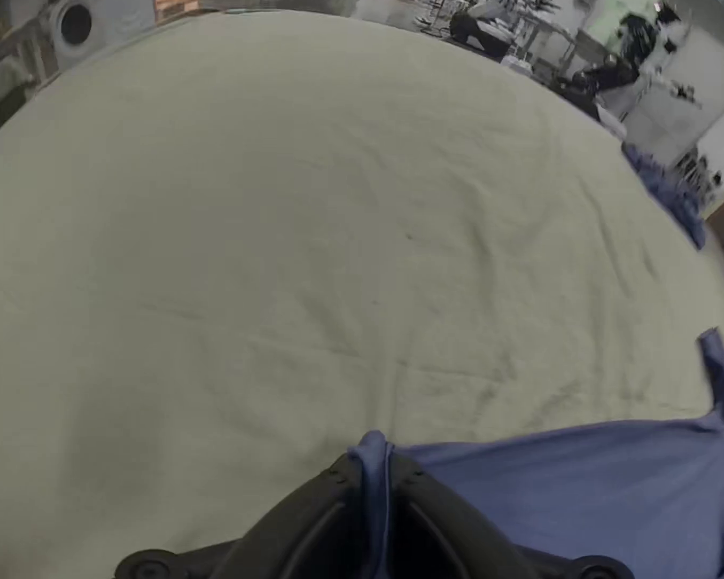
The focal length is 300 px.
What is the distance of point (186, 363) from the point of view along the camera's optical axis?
105 millimetres

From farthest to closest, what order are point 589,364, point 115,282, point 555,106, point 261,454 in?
point 555,106 > point 589,364 > point 115,282 > point 261,454

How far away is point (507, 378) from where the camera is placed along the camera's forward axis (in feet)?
0.42

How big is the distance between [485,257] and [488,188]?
0.239ft

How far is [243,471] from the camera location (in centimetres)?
8.9

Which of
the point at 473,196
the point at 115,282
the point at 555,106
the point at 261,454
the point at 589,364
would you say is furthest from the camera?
the point at 555,106

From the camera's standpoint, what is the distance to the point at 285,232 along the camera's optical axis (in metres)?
0.15

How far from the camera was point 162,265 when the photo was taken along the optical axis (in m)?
0.12

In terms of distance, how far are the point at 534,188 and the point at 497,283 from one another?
0.439 ft

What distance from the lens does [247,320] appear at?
0.392ft

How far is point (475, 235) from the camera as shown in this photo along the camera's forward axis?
0.572 ft

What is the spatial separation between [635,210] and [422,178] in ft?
1.20

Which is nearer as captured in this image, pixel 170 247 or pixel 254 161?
pixel 170 247

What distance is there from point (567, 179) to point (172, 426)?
14.94 inches

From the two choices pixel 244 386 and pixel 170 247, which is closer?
pixel 244 386

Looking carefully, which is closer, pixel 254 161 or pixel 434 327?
pixel 434 327

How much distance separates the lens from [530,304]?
15.7cm

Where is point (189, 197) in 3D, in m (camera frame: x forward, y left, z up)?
(0.149, 0.095, 0.053)

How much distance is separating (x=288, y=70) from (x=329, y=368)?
30.5cm

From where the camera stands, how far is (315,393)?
0.360 ft

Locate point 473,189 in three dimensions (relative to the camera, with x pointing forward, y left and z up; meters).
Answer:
(0.201, -0.078, 0.073)

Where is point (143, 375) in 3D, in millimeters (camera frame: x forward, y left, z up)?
(98, 88, -31)

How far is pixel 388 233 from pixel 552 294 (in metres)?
0.11
